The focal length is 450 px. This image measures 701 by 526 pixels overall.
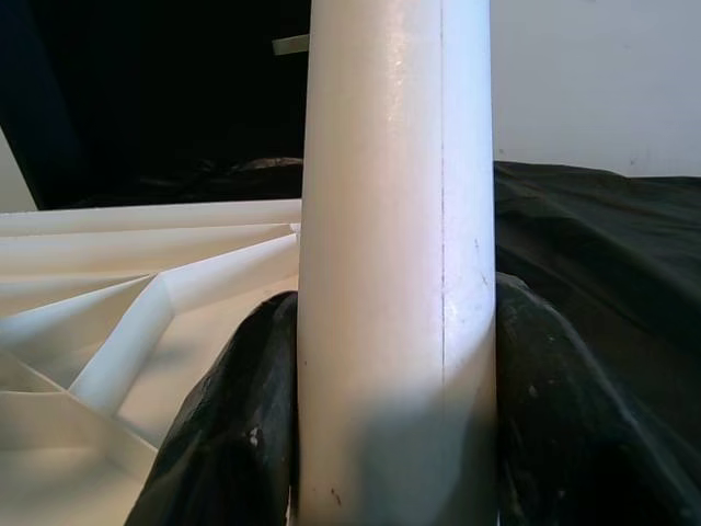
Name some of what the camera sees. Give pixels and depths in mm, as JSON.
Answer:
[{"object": "leg", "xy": [393, 263], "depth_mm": 67}]

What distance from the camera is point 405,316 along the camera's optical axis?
6.6 cm

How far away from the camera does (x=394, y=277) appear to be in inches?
2.63

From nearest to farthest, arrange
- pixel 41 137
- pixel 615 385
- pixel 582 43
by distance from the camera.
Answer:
pixel 615 385 → pixel 582 43 → pixel 41 137

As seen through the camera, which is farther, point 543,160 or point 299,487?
point 543,160

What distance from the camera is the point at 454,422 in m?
0.066

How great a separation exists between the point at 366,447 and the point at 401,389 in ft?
0.033

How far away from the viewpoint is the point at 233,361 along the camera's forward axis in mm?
68

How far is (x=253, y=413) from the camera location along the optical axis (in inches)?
2.31

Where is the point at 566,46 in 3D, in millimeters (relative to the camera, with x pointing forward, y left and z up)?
(500, -246, 241)

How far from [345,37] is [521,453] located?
0.072 meters

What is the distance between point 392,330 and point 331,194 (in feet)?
0.080

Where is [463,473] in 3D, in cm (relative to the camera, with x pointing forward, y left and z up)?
(6.6, -1.7, -3.2)

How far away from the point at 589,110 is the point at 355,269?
0.549 m

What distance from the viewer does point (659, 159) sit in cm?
49.7

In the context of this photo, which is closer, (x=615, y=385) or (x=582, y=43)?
(x=615, y=385)

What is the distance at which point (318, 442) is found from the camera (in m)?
0.069

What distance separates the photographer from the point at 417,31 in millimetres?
72
